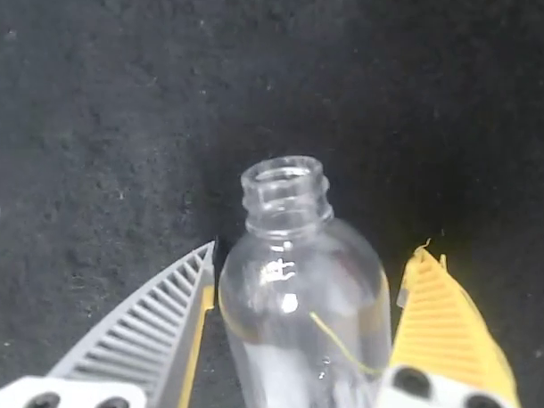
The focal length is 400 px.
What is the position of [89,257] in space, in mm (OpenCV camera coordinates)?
(-57, 17, 126)

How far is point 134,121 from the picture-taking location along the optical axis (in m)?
0.109

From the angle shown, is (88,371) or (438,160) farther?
(438,160)

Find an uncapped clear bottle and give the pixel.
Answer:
[294,294]

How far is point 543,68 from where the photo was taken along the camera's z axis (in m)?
0.101

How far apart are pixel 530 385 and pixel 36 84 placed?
0.592ft

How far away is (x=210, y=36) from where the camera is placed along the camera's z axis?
0.331 feet

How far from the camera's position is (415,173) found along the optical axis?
0.113 m

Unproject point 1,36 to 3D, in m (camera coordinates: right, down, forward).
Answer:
(-0.070, -0.044, 0.103)

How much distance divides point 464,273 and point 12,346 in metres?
0.153

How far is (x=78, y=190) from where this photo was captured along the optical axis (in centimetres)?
11.7

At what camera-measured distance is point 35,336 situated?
0.454 feet

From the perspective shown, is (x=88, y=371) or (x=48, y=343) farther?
(x=48, y=343)

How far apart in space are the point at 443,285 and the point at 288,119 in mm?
59

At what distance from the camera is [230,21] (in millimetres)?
99

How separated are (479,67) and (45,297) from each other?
145 mm

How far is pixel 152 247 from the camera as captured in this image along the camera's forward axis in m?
0.123
